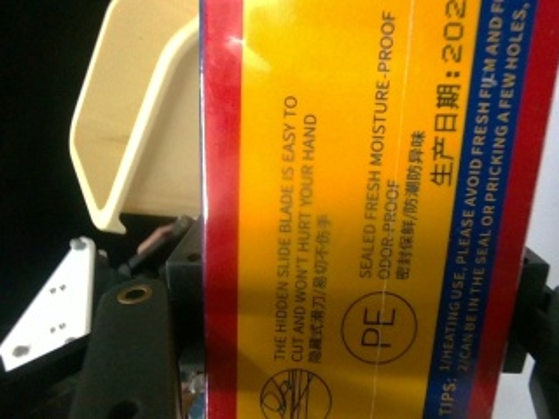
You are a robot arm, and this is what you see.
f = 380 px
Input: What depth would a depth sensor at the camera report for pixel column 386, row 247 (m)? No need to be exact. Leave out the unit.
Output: 0.07
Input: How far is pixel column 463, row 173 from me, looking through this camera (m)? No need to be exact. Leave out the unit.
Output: 0.06
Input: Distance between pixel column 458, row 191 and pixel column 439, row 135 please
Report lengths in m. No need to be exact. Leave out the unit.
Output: 0.01
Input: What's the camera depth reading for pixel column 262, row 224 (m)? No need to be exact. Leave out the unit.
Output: 0.07
